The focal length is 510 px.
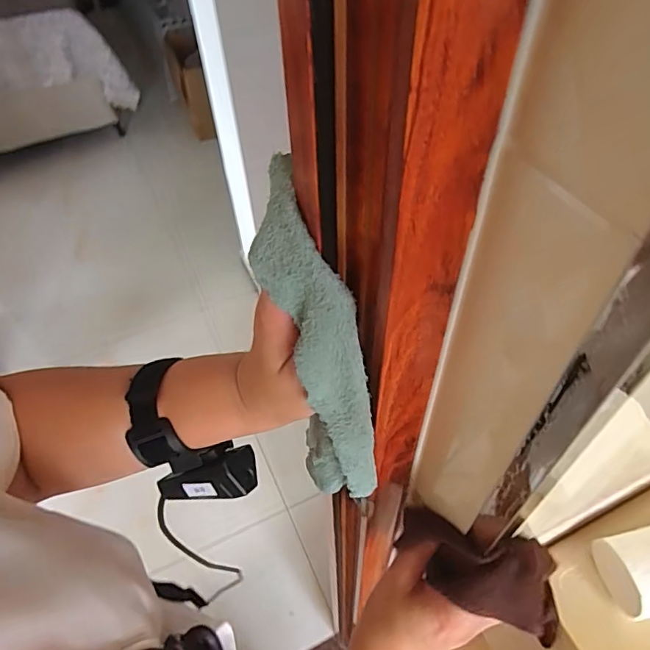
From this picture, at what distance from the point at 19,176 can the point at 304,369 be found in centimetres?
267.6

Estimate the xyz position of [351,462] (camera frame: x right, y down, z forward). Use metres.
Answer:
(0.017, 0.085, 0.311)

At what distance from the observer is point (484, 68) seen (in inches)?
5.86

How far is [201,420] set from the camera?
0.313 m

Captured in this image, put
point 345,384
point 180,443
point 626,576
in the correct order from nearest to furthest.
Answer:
point 345,384 → point 180,443 → point 626,576

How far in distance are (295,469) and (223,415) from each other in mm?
1161

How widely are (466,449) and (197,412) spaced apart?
0.665ft

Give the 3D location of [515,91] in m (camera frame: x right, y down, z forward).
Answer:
(0.058, -0.072, 0.155)

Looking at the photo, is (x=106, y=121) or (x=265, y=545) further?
(x=106, y=121)

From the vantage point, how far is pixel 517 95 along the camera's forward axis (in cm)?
15.5

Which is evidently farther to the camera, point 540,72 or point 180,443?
point 180,443

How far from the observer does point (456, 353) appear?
35.7 centimetres

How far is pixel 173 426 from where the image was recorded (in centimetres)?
31.7

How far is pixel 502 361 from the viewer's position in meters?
0.347

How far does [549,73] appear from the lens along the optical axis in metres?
0.145

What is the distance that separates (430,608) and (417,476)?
0.094 metres

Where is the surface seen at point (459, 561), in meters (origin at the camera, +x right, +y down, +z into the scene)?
(0.090, 0.158, 0.338)

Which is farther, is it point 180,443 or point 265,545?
point 265,545

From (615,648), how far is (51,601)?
417 mm

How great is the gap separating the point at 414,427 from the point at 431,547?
0.111 meters

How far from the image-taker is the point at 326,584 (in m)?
1.310

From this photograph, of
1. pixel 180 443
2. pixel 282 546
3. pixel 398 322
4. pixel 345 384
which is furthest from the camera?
pixel 282 546

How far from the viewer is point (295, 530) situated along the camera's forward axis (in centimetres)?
137.7
